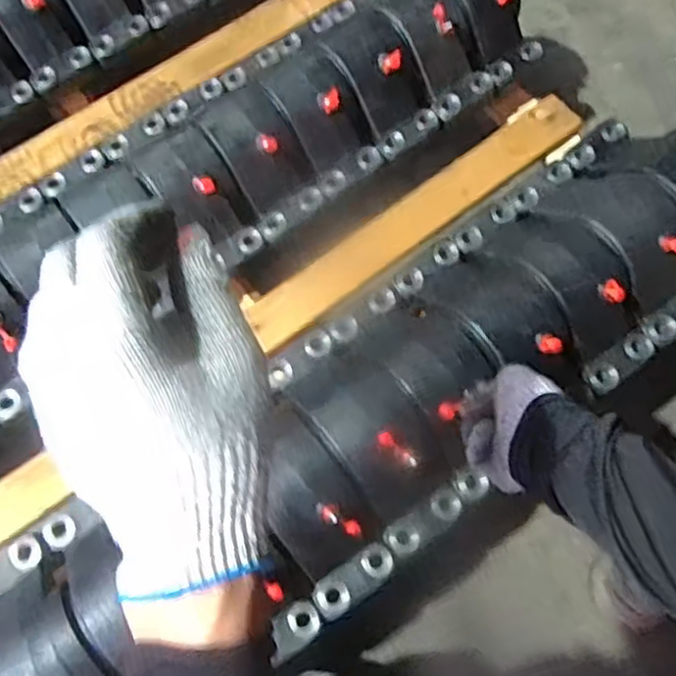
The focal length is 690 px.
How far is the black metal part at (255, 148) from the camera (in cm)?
80.1
